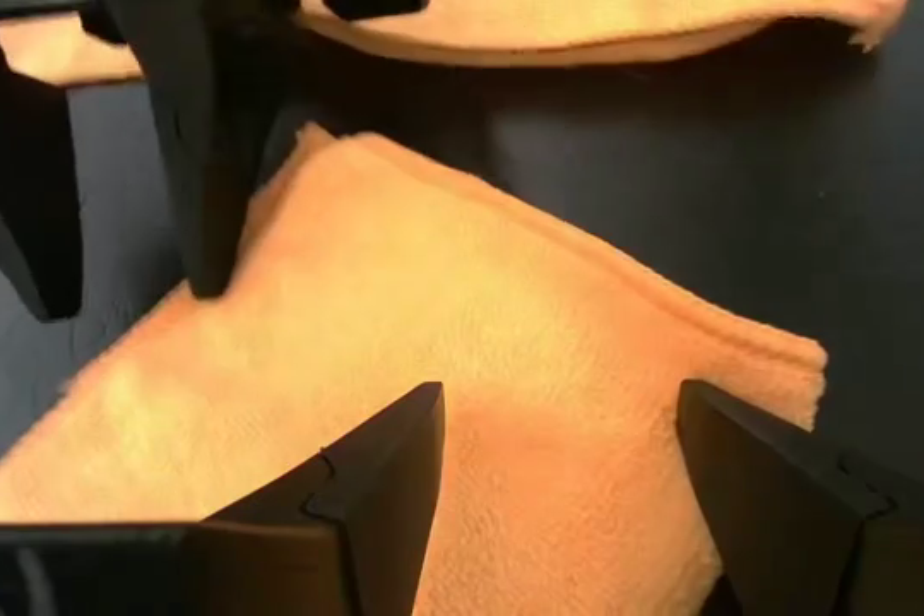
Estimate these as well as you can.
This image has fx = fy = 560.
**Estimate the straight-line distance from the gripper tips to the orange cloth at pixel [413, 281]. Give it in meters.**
Right now, the orange cloth at pixel [413, 281] is 0.059m from the gripper tips.

